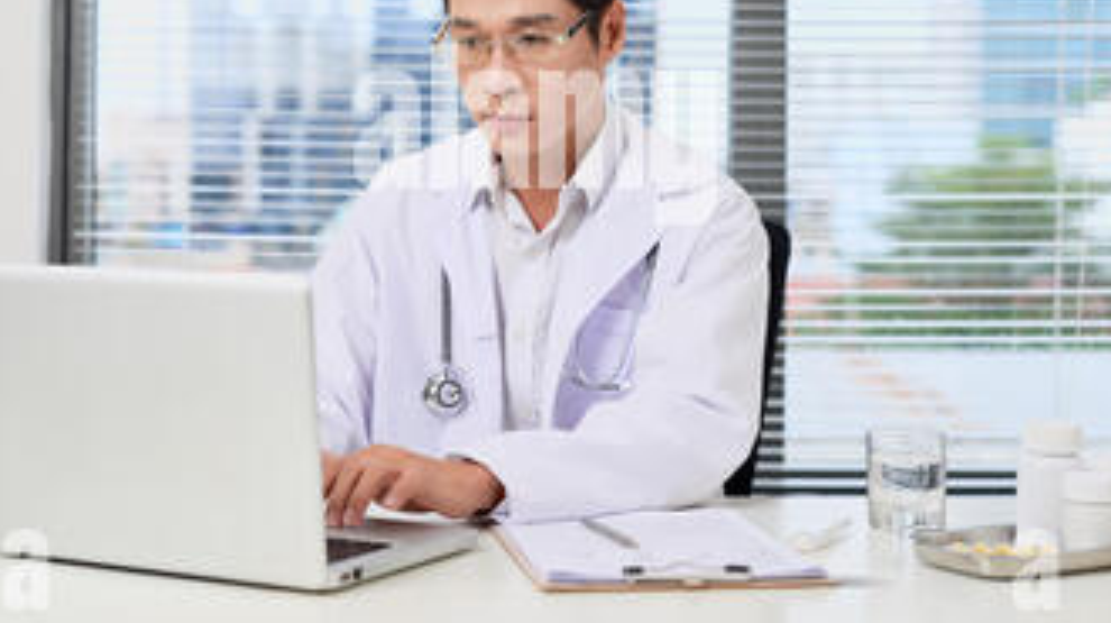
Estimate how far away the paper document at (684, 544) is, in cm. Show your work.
Edges: (510, 556), (798, 550)
Actual size ~ 24.9 cm
Size in the image = sqrt((798 - 510)**2 + (556 - 550)**2) = 288 px
Focal length ~ 1550 px
Depth = focal length * actual size / size in the image = 1550 * 24.9 / 288 = 134.0 cm
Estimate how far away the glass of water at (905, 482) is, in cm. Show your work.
Edges: (906, 427), (906, 538)
Actual size ~ 10.9 cm
Size in the image = 538 - 427 = 111 px
Depth = focal length * actual size / size in the image = 1550 * 10.9 / 111 = 152.2 cm
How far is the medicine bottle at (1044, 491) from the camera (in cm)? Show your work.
Edges: (1056, 420), (1029, 538)
Actual size ~ 11.1 cm
Size in the image = sqrt((1056 - 1029)**2 + (538 - 420)**2) = 121 px
Depth = focal length * actual size / size in the image = 1550 * 11.1 / 121 = 142.2 cm
